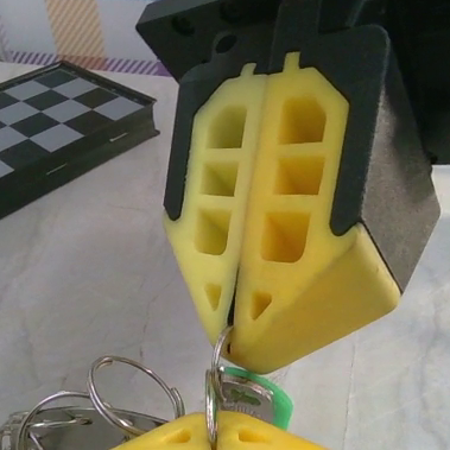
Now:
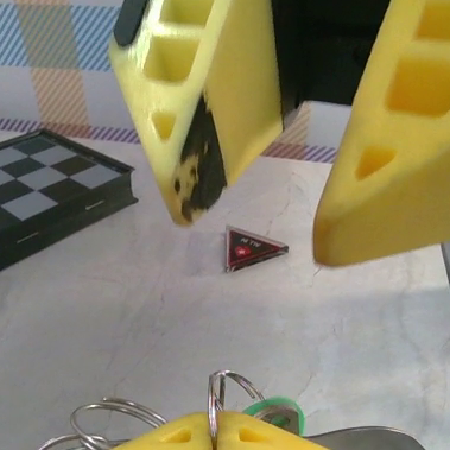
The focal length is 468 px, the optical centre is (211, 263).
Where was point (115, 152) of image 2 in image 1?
[135, 84]
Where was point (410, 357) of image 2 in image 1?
[423, 280]
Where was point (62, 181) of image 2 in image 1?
[86, 113]
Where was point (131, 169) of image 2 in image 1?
[152, 100]
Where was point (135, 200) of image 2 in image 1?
[157, 132]
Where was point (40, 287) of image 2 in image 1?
[72, 217]
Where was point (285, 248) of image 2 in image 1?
hidden
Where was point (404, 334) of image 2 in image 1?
hidden
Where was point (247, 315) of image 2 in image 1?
hidden
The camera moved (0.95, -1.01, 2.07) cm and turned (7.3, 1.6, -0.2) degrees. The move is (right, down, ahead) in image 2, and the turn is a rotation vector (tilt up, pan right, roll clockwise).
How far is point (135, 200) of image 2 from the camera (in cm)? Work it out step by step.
Match in image 1: (157, 132)
Lens distortion: small
With the camera's turn undone = (157, 132) rotated by (-7.3, -1.6, 0.2) degrees = (146, 194)
Shift in x = 146 - 135 = 11 px
Pixels from centre = 146 - 211 = -65 px
Depth = (focal length * move right - pixels from centre * move ahead) / shift = (468 * 0.95 - (-65) * 2.07) / 11 = (444.6 - (-134.55)) / 11 = 579.15 / 11 = 52.6 cm
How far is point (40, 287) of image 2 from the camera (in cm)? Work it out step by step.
Match in image 1: (72, 217)
Lens distortion: small
With the camera's turn undone = (72, 217) rotated by (-7.3, -1.6, 0.2) degrees = (58, 276)
Shift in x = 58 - 40 = 18 px
Pixels from centre = 58 - 211 = -153 px
Depth = (focal length * move right - pixels from centre * move ahead) / shift = (468 * 0.95 - (-153) * 2.07) / 18 = (444.6 - (-316.71)) / 18 = 761.31 / 18 = 42.3 cm
